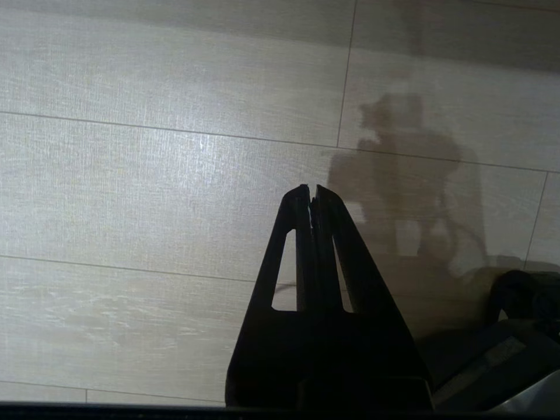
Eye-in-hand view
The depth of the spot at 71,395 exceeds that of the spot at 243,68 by 84 mm.
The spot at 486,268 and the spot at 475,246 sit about 36 mm from each other.
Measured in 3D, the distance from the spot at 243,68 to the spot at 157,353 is 415 mm.
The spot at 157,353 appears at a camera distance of 549 mm.
